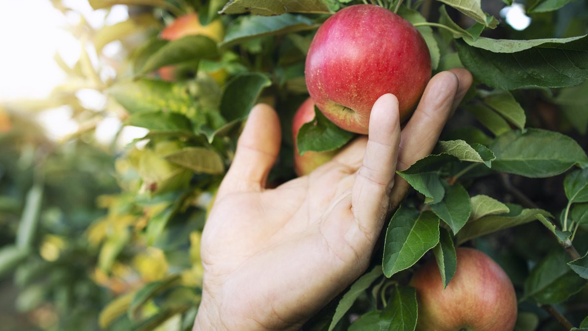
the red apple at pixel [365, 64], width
Just about 0.076 m.

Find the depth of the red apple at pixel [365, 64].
0.308 m or so.

